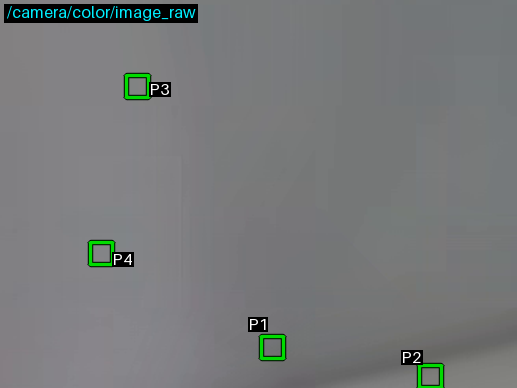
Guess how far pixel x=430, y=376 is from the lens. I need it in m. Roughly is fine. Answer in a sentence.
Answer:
The camera is 0.59m from pixel x=430, y=376.
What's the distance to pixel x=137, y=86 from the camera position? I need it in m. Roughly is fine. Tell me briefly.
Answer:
Close to 0.54m.
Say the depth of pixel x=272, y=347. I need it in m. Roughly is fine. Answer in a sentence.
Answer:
Pixel x=272, y=347 sits about 0.59m away.
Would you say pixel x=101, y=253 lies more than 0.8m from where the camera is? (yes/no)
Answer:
No.
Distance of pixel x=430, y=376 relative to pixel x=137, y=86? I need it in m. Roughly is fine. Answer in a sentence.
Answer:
It's about 0.25m.
